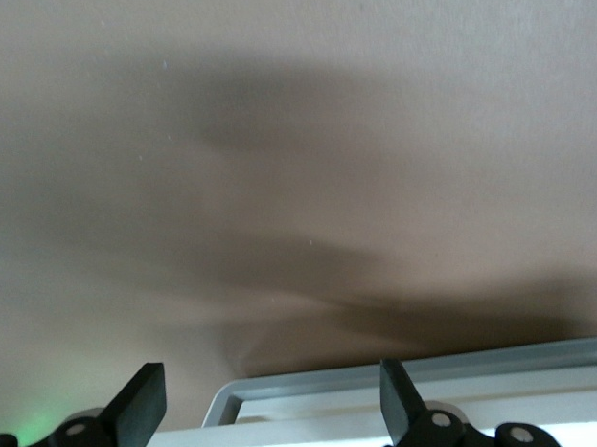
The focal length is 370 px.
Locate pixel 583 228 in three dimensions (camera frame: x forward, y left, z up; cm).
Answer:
(18.0, -13.9, -0.2)

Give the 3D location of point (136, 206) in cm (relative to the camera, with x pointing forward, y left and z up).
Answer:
(21.8, 9.5, 1.0)

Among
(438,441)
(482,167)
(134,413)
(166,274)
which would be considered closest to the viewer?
(438,441)

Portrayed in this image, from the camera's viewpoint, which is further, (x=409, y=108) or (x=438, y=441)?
(x=409, y=108)

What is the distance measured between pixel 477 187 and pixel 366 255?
66 mm

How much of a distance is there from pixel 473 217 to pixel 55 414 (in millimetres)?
391

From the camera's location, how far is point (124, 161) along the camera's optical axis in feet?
0.675

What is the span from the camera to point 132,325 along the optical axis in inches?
10.45

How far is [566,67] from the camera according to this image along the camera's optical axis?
152mm

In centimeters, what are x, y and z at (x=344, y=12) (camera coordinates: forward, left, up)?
(15.6, -1.9, 8.9)

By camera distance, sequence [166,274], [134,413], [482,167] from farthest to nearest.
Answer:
1. [166,274]
2. [482,167]
3. [134,413]

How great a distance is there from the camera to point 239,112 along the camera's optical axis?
0.600 ft

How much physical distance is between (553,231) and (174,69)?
202 mm

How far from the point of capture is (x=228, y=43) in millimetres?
169

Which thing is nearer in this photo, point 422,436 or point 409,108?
point 422,436

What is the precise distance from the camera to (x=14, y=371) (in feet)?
1.038

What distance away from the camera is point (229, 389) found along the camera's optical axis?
26.2cm

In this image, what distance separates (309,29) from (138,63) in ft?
0.278

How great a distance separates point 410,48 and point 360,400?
0.192 m

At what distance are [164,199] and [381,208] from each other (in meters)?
0.122

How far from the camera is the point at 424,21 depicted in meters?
0.153

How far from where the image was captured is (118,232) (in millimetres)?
229

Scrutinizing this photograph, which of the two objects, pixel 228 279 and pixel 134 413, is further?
pixel 228 279
